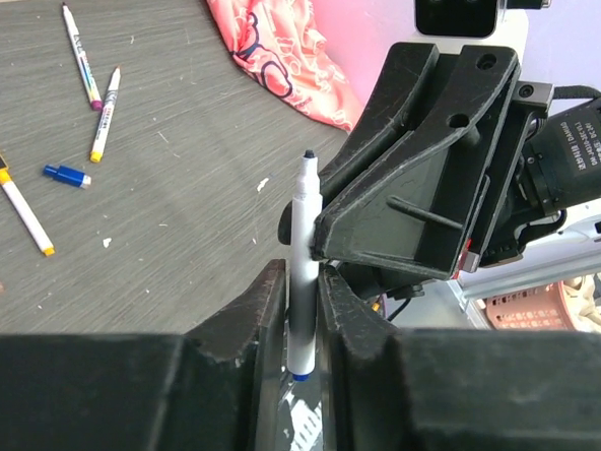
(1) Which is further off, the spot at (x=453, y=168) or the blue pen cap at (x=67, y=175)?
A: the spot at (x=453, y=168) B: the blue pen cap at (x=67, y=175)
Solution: B
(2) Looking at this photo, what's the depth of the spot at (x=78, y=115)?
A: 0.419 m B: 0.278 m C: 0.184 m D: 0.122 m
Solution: A
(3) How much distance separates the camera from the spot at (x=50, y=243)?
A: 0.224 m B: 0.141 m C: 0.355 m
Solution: C
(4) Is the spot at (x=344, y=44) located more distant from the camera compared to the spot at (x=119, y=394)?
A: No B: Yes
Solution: B
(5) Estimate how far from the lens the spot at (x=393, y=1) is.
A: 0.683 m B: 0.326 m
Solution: A
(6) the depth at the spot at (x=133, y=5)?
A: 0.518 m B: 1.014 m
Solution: A
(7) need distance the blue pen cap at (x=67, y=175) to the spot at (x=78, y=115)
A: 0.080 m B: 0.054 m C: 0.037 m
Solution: A
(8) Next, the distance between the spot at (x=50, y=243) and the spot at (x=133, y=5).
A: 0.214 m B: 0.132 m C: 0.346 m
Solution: C
